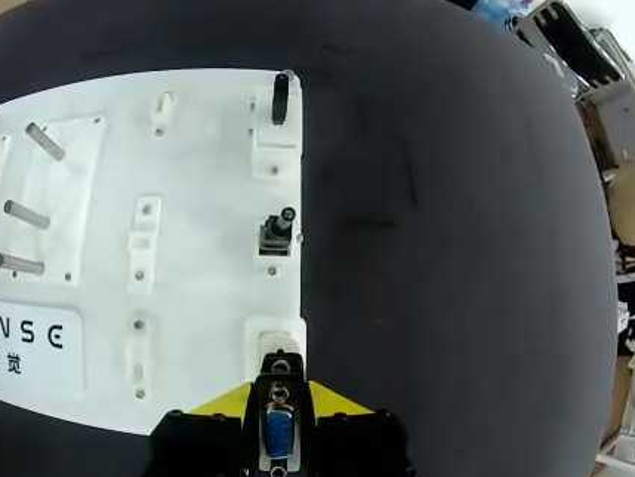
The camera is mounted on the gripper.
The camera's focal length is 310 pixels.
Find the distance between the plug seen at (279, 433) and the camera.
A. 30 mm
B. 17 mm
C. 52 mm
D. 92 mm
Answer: D
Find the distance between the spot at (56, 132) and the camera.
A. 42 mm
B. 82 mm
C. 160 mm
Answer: C
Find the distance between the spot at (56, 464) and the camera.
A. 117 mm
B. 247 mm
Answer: A
